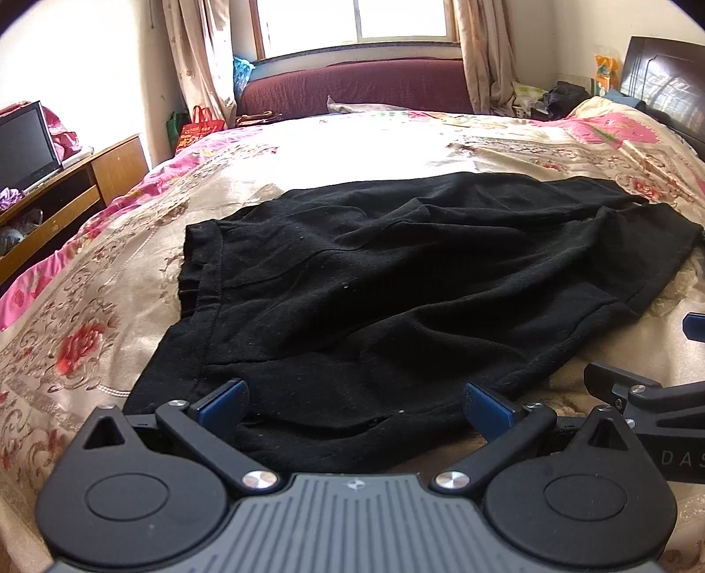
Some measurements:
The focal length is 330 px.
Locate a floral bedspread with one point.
column 88, row 318
